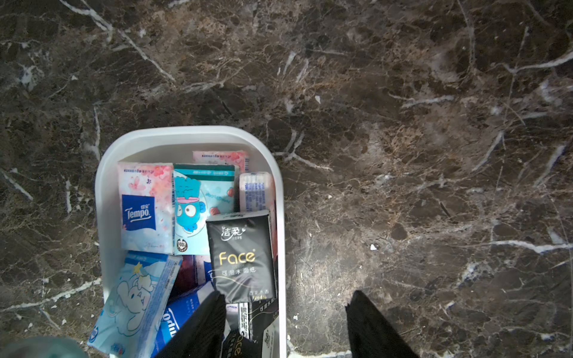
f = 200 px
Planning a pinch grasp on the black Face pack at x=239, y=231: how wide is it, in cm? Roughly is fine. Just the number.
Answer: 5
